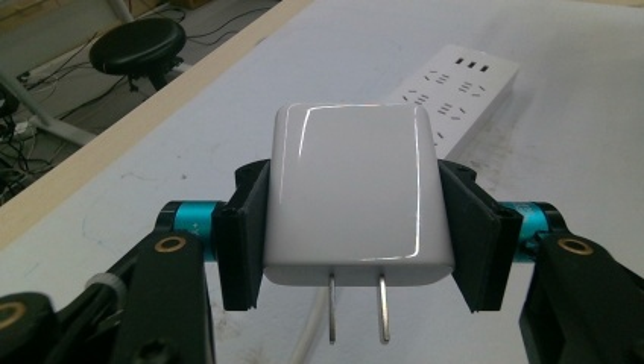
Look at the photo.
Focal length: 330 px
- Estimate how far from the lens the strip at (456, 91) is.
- The camera is 32.9 centimeters from the strip at (456, 91).
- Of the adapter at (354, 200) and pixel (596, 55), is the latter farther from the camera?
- Yes
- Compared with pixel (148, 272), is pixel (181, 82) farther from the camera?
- Yes
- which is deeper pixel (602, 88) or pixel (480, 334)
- Pixel (602, 88) sits farther back.
